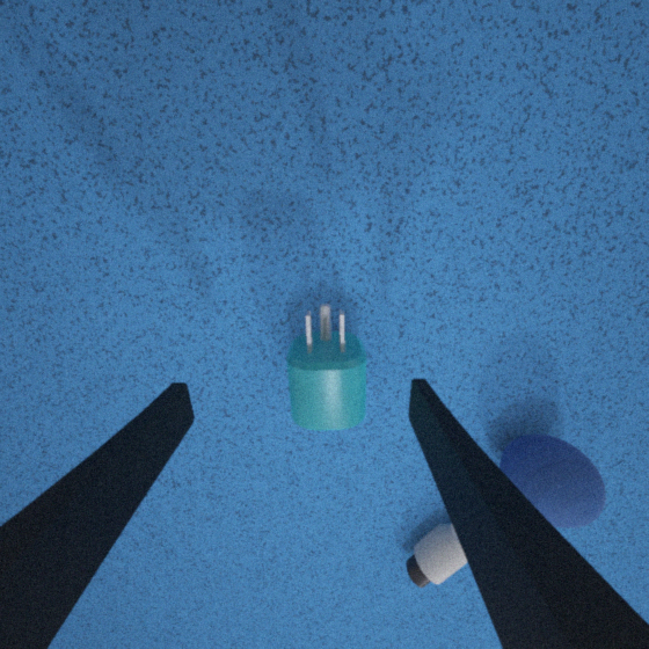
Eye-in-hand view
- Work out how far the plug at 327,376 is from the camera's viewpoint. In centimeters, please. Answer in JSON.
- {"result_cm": 9.8}
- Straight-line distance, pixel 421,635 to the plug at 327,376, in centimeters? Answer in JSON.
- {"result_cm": 26.5}
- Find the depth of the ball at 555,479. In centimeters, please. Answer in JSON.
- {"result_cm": 11.9}
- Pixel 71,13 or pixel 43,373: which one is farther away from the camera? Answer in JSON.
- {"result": "pixel 43,373"}
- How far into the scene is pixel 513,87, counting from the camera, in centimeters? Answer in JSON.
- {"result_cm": 9.9}
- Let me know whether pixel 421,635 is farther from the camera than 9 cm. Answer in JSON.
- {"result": true}
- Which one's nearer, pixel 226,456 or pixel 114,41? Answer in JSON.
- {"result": "pixel 114,41"}
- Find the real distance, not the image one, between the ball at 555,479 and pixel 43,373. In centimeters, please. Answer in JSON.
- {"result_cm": 24.7}
